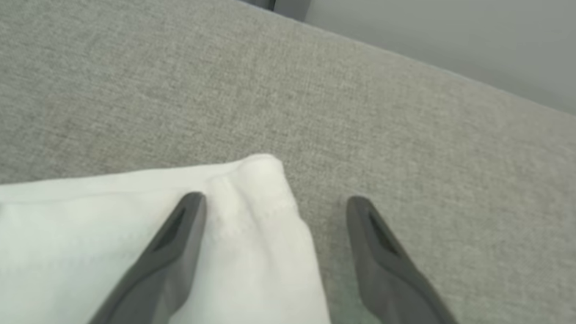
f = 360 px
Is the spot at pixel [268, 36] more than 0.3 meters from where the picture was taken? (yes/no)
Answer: No
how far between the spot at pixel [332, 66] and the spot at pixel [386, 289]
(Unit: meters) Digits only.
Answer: 0.110
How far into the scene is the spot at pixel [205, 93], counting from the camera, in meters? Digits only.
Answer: 0.135
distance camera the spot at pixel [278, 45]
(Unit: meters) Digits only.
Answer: 0.158
